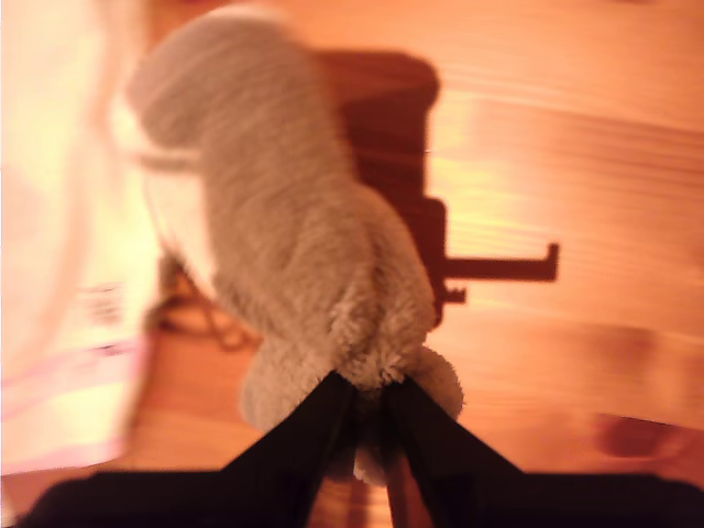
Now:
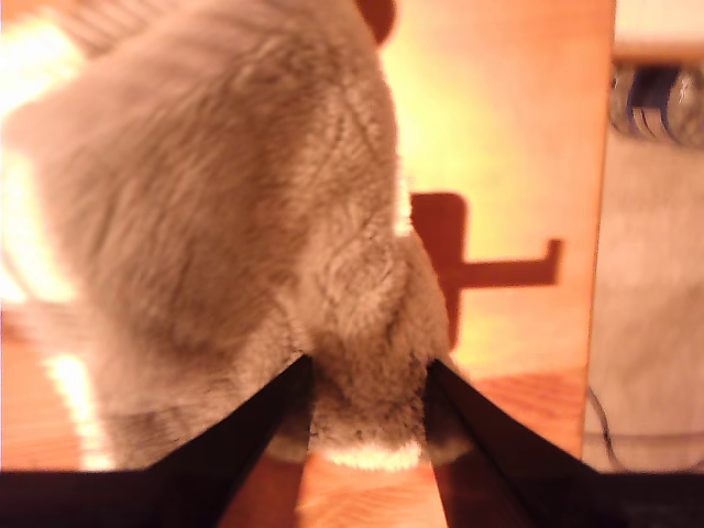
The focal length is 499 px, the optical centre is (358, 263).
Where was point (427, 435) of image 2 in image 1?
on the gripper
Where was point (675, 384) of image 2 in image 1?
out of view
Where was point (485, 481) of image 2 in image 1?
on the gripper
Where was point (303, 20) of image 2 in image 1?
out of view
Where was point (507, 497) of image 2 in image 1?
on the gripper
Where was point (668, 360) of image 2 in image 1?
out of view
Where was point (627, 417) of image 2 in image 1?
out of view
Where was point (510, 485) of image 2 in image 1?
on the gripper
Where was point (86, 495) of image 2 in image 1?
on the gripper
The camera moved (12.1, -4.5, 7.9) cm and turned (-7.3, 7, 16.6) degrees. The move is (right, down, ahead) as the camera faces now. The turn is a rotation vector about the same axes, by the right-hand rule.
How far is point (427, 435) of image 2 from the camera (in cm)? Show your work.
Same point in image 1: it moves with the camera, so can't triangulate
Depth ≈ 12.1 cm
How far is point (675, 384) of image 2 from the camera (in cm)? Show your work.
Same point in image 1: out of view, so can't triangulate
Depth ≈ 114.0 cm
